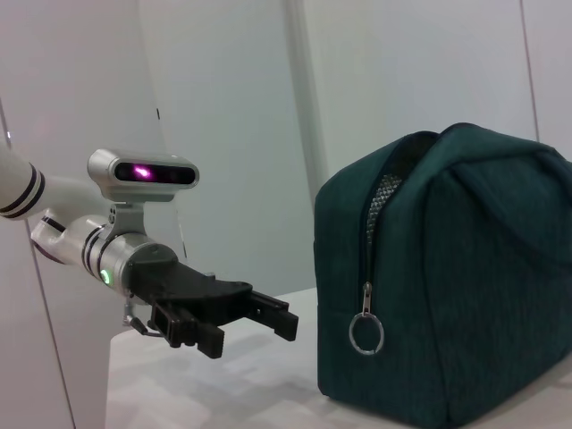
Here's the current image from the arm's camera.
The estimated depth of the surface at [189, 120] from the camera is 121.3 cm.
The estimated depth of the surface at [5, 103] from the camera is 114.8 cm.
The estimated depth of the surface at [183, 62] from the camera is 118.6 cm.
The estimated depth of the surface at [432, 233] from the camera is 36.8 cm.
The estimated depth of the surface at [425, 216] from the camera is 36.6 cm.
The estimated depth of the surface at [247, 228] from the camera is 127.8 cm.
